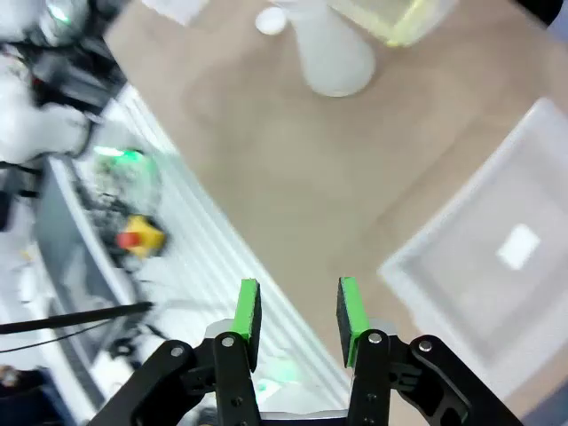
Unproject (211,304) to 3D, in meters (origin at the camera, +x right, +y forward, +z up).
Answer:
(-0.161, 0.668, -0.191)

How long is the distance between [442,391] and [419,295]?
0.316 metres

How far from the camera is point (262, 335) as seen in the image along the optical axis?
61.0 centimetres

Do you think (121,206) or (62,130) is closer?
(62,130)

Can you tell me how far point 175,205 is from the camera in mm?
726

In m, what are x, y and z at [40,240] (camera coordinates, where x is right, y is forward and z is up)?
(-0.889, 0.922, -0.083)

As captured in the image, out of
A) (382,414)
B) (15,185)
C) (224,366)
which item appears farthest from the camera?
(15,185)

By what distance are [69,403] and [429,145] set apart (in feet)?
4.727

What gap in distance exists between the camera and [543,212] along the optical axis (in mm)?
316

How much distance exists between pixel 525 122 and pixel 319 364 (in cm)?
52.9

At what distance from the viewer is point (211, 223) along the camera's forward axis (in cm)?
68.0

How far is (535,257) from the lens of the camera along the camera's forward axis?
316 mm

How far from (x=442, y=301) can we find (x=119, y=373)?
81.6cm

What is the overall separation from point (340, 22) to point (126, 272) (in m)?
0.766

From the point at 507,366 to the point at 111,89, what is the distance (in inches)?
91.48

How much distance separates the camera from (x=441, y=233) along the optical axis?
371 millimetres

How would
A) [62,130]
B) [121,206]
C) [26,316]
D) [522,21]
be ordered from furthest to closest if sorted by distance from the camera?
[26,316] → [121,206] → [62,130] → [522,21]

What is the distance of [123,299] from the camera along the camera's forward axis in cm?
70.8

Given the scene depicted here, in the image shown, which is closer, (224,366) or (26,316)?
(224,366)

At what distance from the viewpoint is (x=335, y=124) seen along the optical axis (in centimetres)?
43.5

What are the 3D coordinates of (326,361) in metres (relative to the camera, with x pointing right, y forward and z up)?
(0.076, 0.554, -0.270)

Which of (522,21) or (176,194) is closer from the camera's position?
(522,21)

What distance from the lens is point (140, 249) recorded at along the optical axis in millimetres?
683
